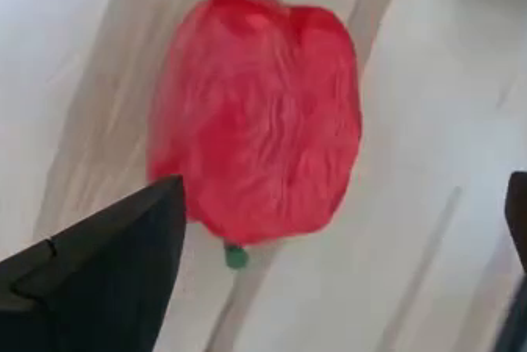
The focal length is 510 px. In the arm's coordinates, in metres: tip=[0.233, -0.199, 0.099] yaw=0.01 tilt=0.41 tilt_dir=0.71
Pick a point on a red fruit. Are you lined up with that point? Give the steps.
Red fruit: at (255, 114)
Where the gripper would land: (285, 160)
Gap right in the image: about -0.010 m
Gap up in the image: about 0.014 m
Image right, in the arm's axes = (cos(yaw), sin(yaw)) = (cos(0.01), sin(0.01)) = (1.000, 0.010)
Image up, in the arm's axes = (-sin(yaw), cos(yaw)) = (-0.010, 1.000)
Move = gap right * image right + gap up * image up = -0.010 * (1.000, 0.010) + 0.014 * (-0.010, 1.000) = (-0.010, 0.014) m
Goal = tip + move = (0.233, -0.199) + (-0.010, 0.014) = (0.223, -0.185) m
Distance to move = sqrt((-0.010)^2 + 0.014^2) = 0.017 m
Lined up (within 0.02 m)? 0.017 < 0.02, so yes
